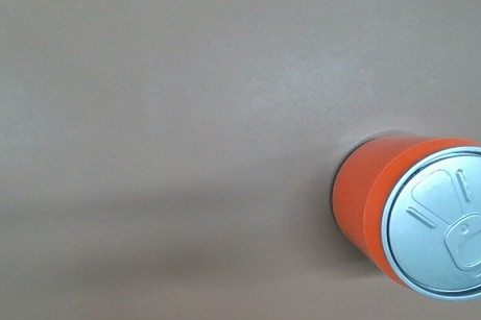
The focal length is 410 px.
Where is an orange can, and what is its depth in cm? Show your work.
Position in the image: (442, 211)
Edge pixels: (403, 285), (468, 139)
Apparent span = sqrt((468 - 403)^2 + (285 - 139)^2) = 160 px
Real span: about 16.5 cm
Distance from the camera = focal length * real span / apparent span = 410 * 16.5 / 160 = 42.3 cm
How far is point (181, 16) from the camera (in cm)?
56.9
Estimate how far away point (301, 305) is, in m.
0.655
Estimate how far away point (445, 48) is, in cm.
56.5
